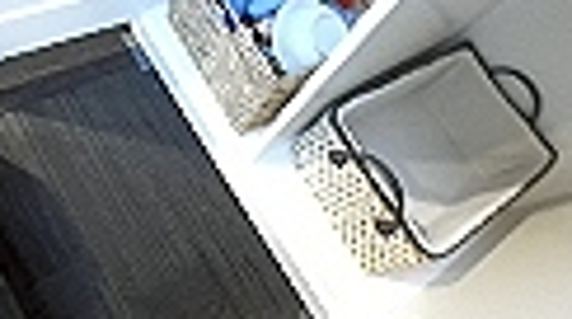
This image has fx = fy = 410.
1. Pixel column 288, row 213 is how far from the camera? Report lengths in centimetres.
81.0 centimetres
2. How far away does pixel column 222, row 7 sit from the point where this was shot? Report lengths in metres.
0.700 metres
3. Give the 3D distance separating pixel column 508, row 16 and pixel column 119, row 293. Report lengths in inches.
35.9 inches
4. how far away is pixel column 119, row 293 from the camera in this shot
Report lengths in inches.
28.2 inches
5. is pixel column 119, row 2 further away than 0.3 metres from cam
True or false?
true
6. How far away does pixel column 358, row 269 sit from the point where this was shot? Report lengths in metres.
0.822 metres
